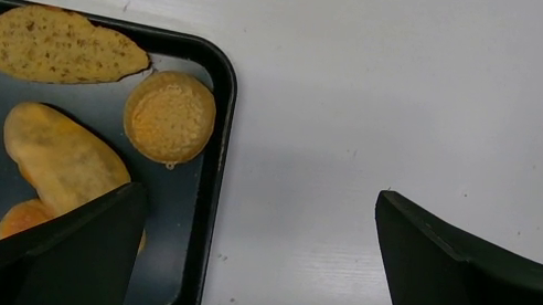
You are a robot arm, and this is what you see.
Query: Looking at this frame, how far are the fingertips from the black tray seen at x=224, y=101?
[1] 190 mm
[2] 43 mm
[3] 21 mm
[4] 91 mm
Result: [1]
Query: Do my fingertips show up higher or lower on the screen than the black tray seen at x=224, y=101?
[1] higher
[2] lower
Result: [2]
